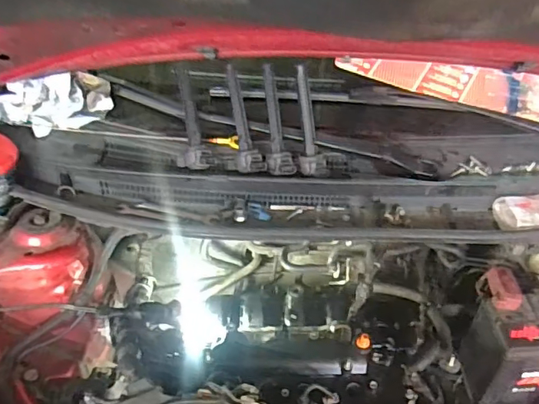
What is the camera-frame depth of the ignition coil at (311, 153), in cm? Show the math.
Edge pixels: (298, 64), (316, 177)
Real span across the view ≈ 18.5 cm
Apparent span = √((316 - 298)² + (177 - 64)²) = 114 px
Focal length ≈ 510 px
Distance from the camera = focal length · real span / apparent span = 510 · 18.5 / 114 = 82.8 cm
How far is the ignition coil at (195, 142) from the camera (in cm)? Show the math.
Edge pixels: (187, 68), (188, 169)
Real span across the view ≈ 16.6 cm
Apparent span = √((188 - 187)² + (169 - 68)²) = 101 px
Distance from the camera = focal length · real span / apparent span = 510 · 16.6 / 101 = 83.8 cm
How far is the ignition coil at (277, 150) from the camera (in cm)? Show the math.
Edge pixels: (264, 64), (290, 175)
Real span across the view ≈ 18.4 cm
Apparent span = √((290 - 264)² + (175 - 64)²) = 114 px
Distance from the camera = focal length · real span / apparent span = 510 · 18.4 / 114 = 82.3 cm
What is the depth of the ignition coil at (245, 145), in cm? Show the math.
Edge pixels: (230, 64), (251, 173)
Real span across the view ≈ 18.1 cm
Apparent span = √((251 - 230)² + (173 - 64)²) = 111 px
Distance from the camera = focal length · real span / apparent span = 510 · 18.1 / 111 = 83.2 cm
